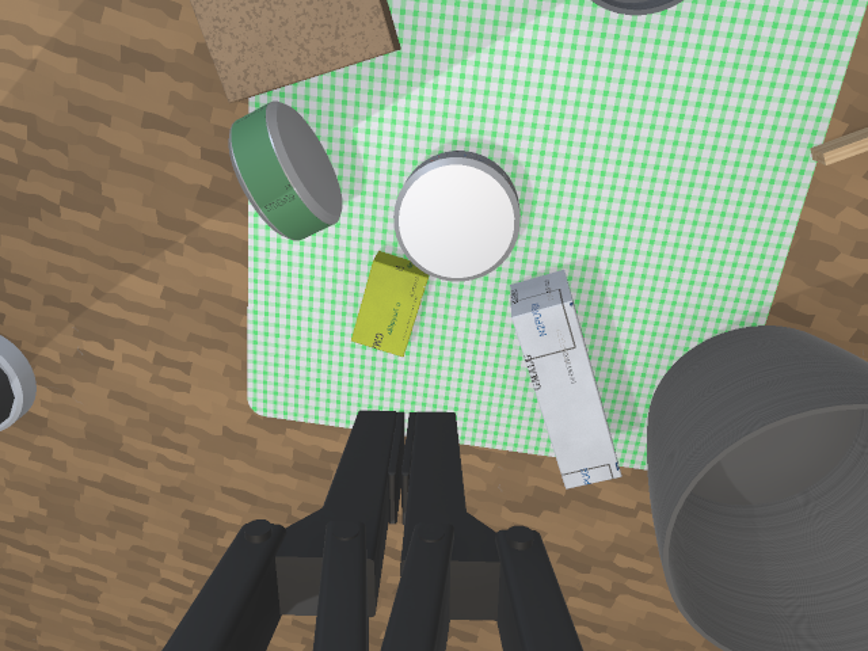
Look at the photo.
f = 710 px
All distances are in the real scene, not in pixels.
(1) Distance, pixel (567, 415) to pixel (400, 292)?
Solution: about 0.144 m
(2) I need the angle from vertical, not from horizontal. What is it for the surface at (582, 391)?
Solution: about 90°
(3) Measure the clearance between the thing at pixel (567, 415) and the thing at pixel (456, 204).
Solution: about 0.024 m
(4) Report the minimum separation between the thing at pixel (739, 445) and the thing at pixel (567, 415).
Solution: about 0.018 m
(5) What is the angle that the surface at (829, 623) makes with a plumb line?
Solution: about 4°
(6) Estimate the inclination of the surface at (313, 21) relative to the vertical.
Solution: about 90°
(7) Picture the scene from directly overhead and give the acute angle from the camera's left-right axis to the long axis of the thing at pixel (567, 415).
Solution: about 71°
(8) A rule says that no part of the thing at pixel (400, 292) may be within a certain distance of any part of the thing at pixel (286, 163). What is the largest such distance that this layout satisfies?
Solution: about 0.039 m
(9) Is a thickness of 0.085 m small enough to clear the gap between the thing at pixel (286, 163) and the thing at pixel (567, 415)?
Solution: yes
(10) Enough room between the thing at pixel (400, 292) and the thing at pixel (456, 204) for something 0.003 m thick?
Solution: yes
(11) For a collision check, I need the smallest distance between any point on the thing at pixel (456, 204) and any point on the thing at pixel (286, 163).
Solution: about 0.035 m
